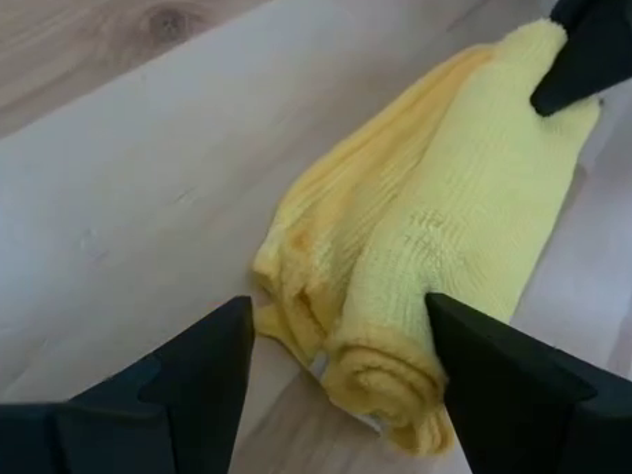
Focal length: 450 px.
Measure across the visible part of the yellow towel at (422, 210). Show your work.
Real size ~ 7.2 cm
Edges: (317, 161), (534, 262)
Size in pixels = sqrt((534 - 317)**2 + (262 - 161)**2) = 239 px
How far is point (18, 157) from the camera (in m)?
0.098
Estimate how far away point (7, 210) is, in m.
0.094
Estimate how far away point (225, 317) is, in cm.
9.1
